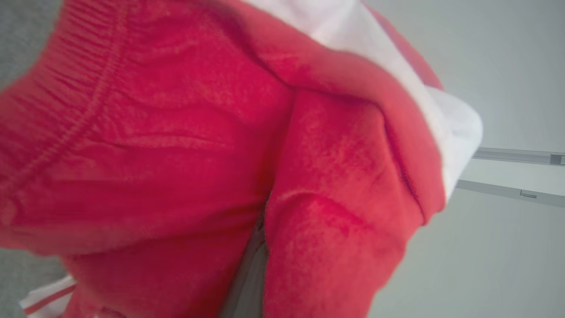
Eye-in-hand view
What's the camera's distance to the point at (505,41)?
A: 86.3 centimetres B: 33.9 centimetres C: 54.1 centimetres D: 21.3 centimetres
B

What's the z-distance of the point at (481,38) from the camera?
A: 16.9 centimetres B: 75.3 centimetres C: 35.7 centimetres D: 158.9 centimetres
C

Which of these is closer to the viewer: the point at (509,63) or the point at (520,27)?
A: the point at (509,63) B: the point at (520,27)
B

what depth is the point at (499,94) at
A: 23.4 centimetres B: 14.3 centimetres C: 38.5 centimetres D: 63.2 centimetres
C

